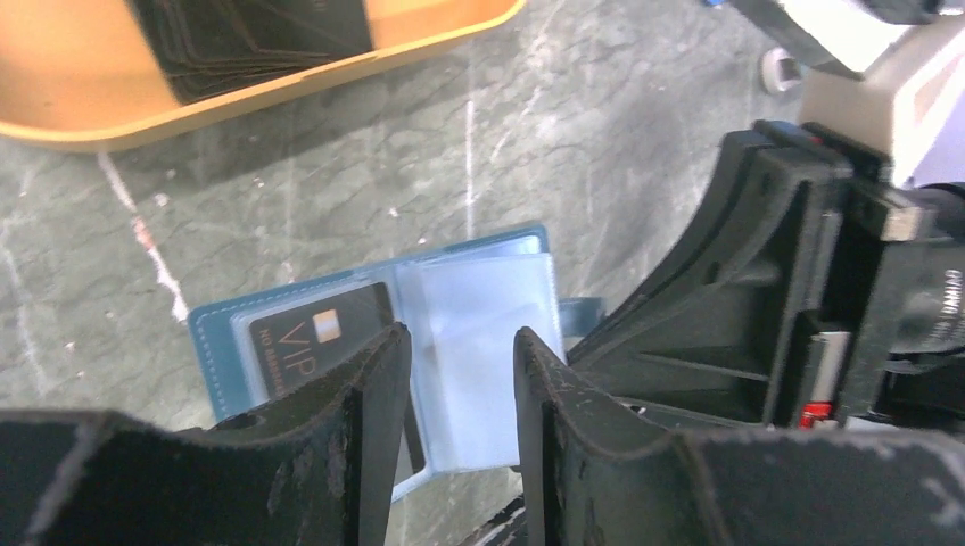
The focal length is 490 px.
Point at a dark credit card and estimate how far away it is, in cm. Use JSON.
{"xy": [310, 336], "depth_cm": 18.5}
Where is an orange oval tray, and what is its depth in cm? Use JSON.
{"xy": [89, 101], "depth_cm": 14.5}
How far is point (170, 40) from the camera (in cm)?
13.3
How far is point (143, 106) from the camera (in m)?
0.152
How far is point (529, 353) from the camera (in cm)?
11.8
